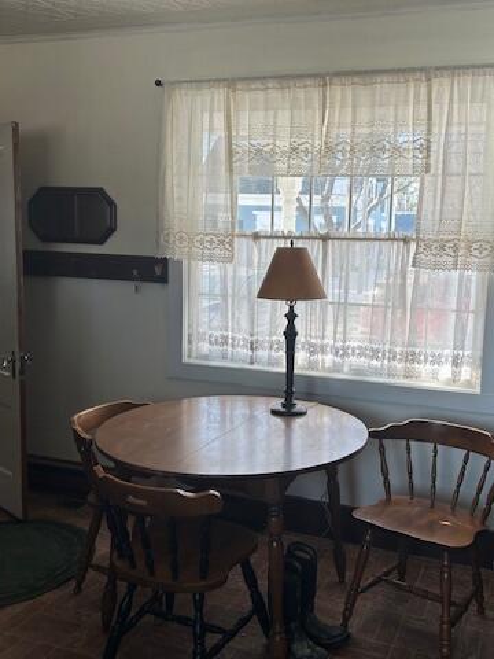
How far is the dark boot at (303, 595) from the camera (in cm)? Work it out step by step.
Endpoints: (306, 542), (321, 658)
Actual size ≈ 43.3 cm
Apparent size = sqrt((321 - 306)^2 + (658 - 542)^2) = 117 px
Focal length ≈ 650 px
Distance = focal length * actual size / apparent size = 650 * 43.3 / 117 = 240.6 cm
